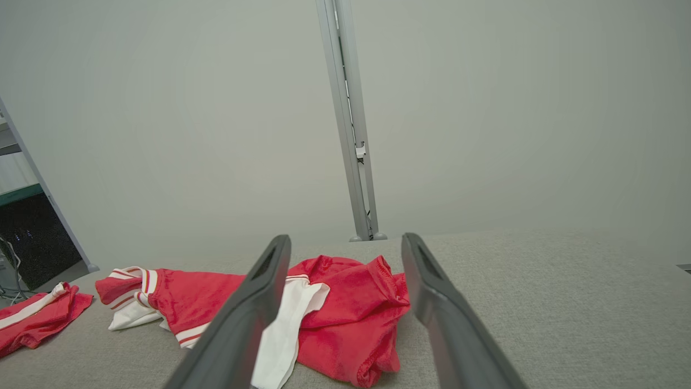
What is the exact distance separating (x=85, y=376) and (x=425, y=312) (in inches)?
15.21

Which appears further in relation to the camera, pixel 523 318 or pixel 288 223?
pixel 288 223

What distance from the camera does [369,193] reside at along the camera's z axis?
0.733 metres

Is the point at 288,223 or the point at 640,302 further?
the point at 288,223

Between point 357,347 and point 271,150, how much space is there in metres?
0.573

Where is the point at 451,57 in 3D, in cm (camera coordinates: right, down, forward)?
(22.8, -29.5, 59.2)

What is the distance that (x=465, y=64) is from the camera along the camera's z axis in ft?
1.945

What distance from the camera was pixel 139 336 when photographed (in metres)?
0.316

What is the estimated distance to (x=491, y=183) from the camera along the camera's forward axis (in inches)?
26.64

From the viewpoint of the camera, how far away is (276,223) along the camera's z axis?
77.3cm

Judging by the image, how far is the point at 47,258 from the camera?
1.393 meters

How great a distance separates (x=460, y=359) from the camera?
0.061m

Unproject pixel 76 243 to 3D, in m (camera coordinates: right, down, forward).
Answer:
(-0.898, 0.162, 0.864)

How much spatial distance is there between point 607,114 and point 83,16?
1.225 m

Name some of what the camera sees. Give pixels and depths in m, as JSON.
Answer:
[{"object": "garment", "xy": [349, 308], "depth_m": 0.274}]

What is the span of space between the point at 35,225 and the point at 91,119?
1223 millimetres

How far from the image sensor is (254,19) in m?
0.598

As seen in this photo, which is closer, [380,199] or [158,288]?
[158,288]
